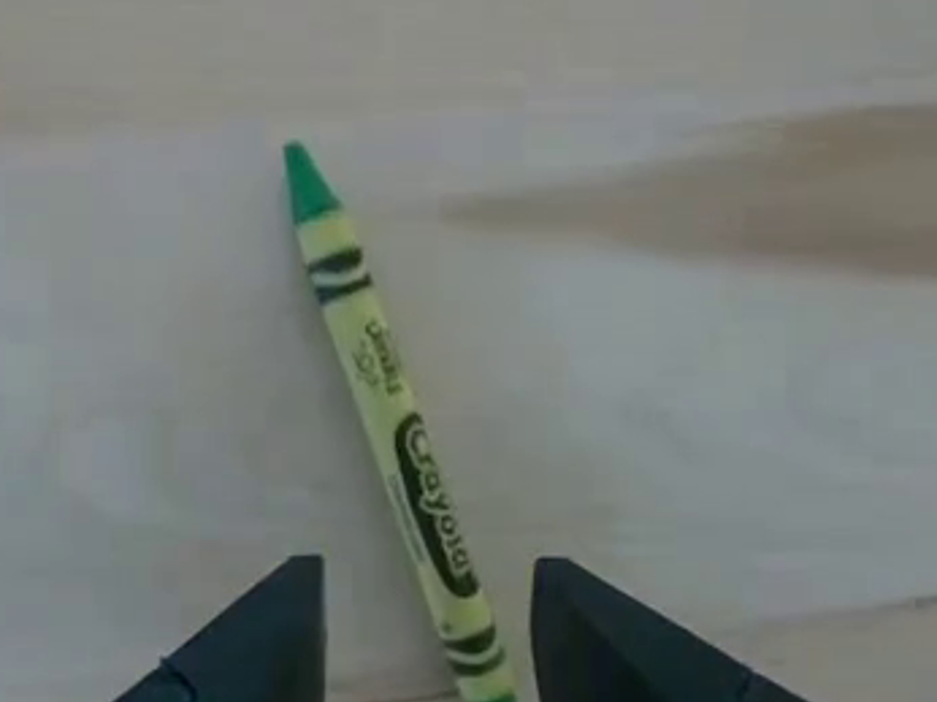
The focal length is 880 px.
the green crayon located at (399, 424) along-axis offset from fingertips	3.0 cm
